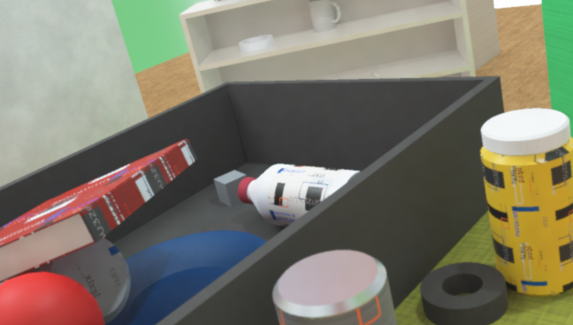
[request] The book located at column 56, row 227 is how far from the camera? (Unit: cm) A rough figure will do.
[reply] 43
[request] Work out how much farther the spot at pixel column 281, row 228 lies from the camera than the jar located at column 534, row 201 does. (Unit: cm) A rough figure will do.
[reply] 25
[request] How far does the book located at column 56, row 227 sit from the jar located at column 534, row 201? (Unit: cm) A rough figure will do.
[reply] 33
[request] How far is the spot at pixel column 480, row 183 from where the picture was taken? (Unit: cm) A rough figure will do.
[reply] 65
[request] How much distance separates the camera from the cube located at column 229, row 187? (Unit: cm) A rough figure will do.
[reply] 81
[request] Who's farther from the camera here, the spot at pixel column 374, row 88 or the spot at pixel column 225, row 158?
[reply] spot at pixel column 225, row 158
